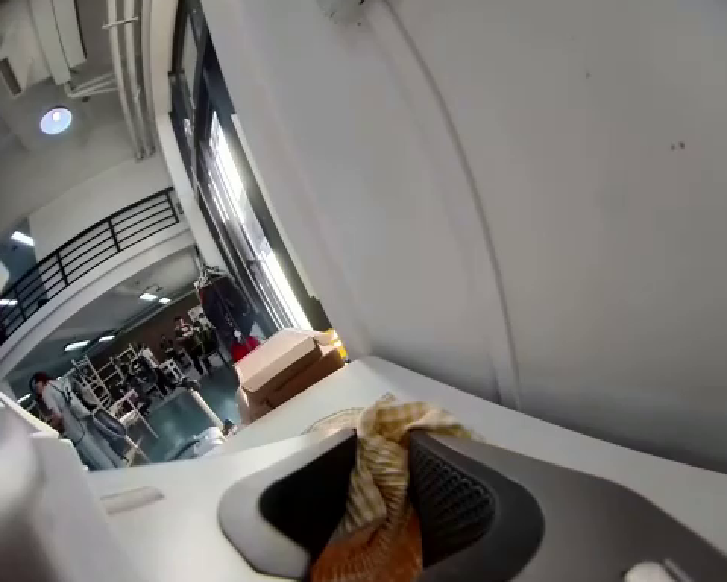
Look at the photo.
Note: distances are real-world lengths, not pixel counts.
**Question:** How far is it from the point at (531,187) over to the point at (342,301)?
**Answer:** 35.6 cm

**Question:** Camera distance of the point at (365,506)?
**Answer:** 7.4 cm

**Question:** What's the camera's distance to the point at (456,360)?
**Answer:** 28.4 cm

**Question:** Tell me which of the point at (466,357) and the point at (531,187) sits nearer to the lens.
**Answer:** the point at (531,187)

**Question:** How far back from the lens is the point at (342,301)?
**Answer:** 44.2 cm

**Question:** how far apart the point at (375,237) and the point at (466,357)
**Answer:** 19.9 cm

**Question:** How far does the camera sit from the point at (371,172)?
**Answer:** 26.6 cm

